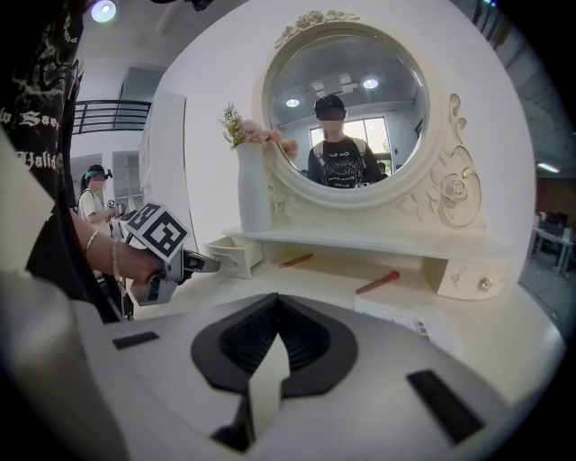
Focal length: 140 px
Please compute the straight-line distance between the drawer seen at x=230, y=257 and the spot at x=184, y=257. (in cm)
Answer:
The distance separating the drawer seen at x=230, y=257 and the spot at x=184, y=257 is roughly 11 cm.
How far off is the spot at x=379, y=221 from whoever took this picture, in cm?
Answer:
The range from the camera to the spot at x=379, y=221 is 28 cm.
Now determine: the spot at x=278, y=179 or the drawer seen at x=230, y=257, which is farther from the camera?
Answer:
Comparing the spot at x=278, y=179 with the drawer seen at x=230, y=257, the object at greater depth is the spot at x=278, y=179.
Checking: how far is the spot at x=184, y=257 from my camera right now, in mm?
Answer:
In camera coordinates, the spot at x=184, y=257 has a depth of 202 mm.
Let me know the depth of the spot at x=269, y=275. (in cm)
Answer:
The distance from the camera to the spot at x=269, y=275 is 31 cm.
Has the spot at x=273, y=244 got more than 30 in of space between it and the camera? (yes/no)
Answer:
no
